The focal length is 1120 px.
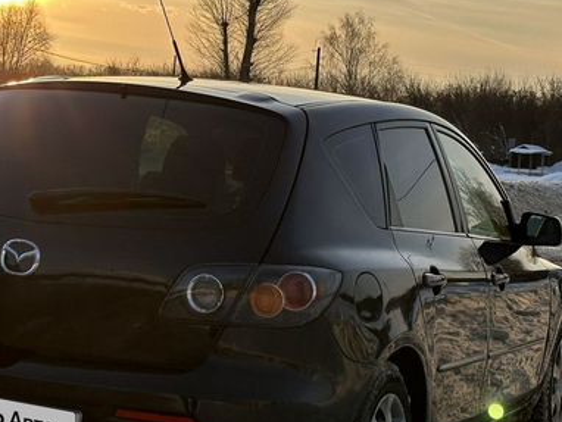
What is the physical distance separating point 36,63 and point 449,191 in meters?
60.8

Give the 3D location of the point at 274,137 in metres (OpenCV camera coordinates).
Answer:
(-0.02, -0.25, 3.79)

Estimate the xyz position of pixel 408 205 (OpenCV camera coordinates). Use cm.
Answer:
(50, -2, 441)

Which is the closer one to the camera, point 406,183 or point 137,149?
point 137,149

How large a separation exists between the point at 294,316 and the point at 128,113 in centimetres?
100

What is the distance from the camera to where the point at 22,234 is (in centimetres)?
352

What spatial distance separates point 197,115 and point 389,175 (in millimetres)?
878

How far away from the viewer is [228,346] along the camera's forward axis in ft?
11.0

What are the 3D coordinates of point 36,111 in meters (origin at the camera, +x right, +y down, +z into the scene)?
(-0.87, -0.36, 3.95)

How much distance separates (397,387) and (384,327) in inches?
10.8

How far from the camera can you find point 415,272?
4128 millimetres

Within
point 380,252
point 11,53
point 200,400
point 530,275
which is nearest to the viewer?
point 200,400

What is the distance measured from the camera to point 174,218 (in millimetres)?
3525

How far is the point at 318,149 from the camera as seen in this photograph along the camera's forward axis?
3859 millimetres

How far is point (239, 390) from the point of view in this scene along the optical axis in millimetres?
3336

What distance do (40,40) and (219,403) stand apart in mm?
62580

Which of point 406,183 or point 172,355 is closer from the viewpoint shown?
point 172,355

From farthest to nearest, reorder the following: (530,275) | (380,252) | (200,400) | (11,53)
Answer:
1. (11,53)
2. (530,275)
3. (380,252)
4. (200,400)

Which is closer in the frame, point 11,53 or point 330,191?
point 330,191

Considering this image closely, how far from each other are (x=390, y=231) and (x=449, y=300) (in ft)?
1.61

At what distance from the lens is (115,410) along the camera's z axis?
11.0ft

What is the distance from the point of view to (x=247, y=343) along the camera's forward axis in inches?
132

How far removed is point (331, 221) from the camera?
147 inches
